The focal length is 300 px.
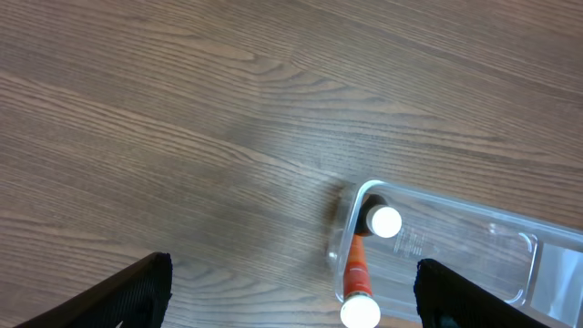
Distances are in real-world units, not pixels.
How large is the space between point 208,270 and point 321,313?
0.159 meters

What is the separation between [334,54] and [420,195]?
21.7cm

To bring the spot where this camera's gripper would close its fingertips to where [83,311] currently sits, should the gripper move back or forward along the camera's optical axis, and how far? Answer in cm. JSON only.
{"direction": "back", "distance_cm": 3.7}

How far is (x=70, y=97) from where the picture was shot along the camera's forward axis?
0.369 m

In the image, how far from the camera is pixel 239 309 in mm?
381

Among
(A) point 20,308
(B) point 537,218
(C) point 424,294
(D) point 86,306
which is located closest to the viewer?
(D) point 86,306

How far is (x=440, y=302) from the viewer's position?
7.9 centimetres

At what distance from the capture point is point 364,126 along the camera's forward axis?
1.324 ft

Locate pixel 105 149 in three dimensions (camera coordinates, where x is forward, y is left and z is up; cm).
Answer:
(37.1, 23.7, 1.9)

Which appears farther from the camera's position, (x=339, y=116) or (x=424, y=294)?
(x=339, y=116)

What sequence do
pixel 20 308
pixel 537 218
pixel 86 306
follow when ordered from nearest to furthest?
pixel 86 306 < pixel 20 308 < pixel 537 218

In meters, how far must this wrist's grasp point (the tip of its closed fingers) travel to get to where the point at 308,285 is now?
0.321

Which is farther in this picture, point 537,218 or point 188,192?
point 537,218

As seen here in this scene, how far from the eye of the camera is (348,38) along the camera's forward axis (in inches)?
15.95

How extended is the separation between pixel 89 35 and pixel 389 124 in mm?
408

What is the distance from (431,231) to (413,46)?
0.261 meters

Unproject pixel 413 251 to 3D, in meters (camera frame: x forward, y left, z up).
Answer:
(0.402, -0.164, -0.119)

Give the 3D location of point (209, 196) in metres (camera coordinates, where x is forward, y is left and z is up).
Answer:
(0.382, 0.107, -0.041)

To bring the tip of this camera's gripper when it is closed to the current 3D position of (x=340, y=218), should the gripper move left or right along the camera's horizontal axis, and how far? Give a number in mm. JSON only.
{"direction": "right", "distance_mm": 64}

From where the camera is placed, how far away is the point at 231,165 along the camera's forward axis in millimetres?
385

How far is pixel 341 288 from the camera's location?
0.974 feet

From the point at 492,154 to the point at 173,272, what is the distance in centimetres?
46.5

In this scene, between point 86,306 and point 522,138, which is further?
point 522,138

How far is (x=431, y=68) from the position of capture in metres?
0.415

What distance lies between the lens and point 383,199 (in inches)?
12.98

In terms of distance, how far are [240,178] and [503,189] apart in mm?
371

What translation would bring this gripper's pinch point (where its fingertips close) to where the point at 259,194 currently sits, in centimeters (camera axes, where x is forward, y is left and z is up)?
(29.2, 4.3, -0.5)
